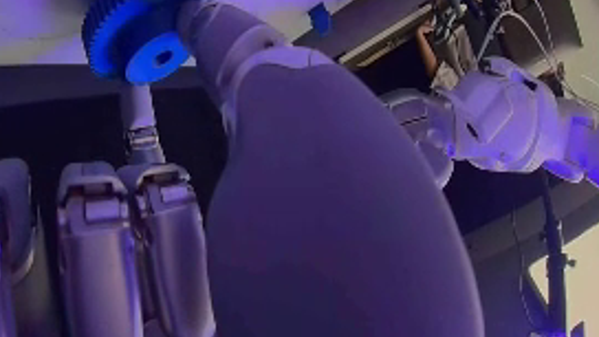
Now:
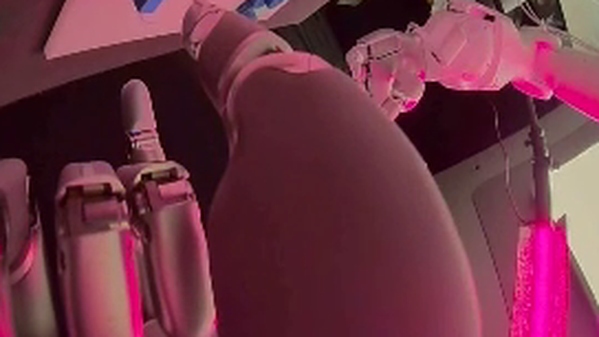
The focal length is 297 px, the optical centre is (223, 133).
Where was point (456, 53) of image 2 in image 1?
[501, 126]
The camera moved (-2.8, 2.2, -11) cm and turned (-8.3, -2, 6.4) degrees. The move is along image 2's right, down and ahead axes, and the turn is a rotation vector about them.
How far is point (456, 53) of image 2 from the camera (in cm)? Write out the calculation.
Same point in image 1: (501, 126)
Lens distortion: too large to triangulate
Depth ≈ 32.3 cm
